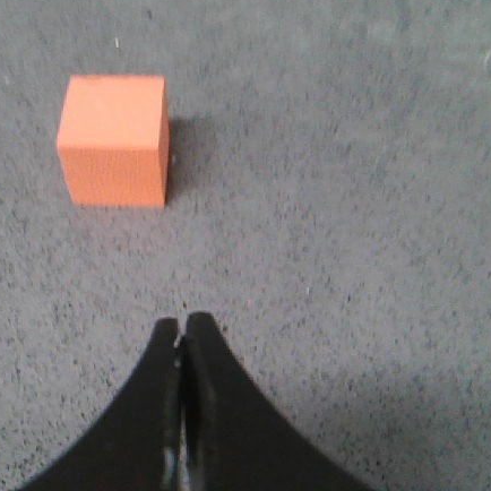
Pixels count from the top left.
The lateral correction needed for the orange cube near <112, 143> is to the left.
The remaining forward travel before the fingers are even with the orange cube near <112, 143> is 21.3 centimeters.
